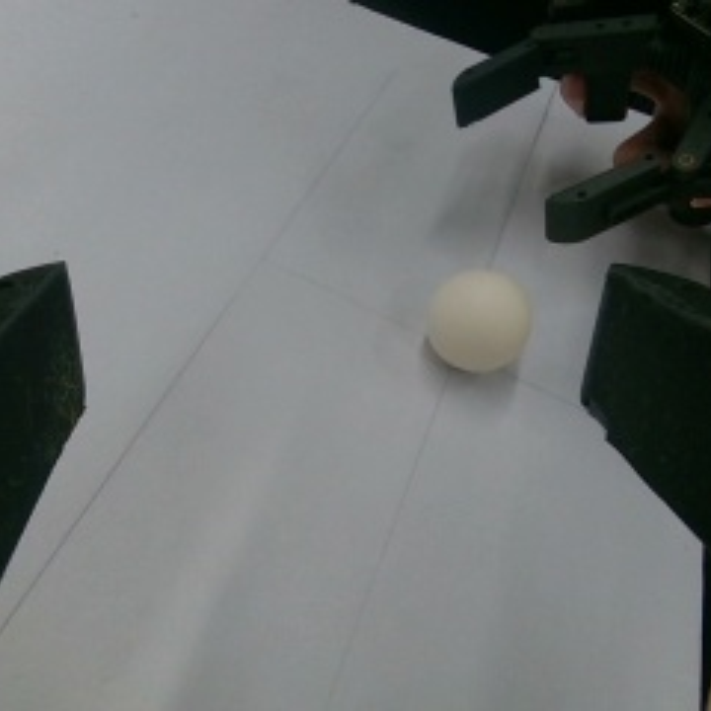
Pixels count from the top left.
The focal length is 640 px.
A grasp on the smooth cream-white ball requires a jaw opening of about 0.037 meters.
